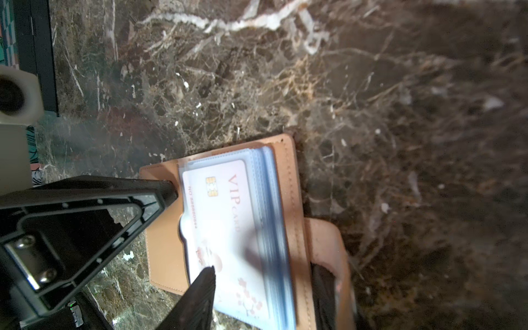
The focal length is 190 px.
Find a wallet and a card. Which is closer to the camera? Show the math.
Wallet: pixel (316, 245), depth ≈ 9.2 cm
Card: pixel (219, 231), depth ≈ 11.2 cm
Compare the depths: 9.2 < 11.2
Closer to the camera: wallet
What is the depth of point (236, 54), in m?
0.110
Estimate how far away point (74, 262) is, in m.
0.113
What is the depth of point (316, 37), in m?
0.085
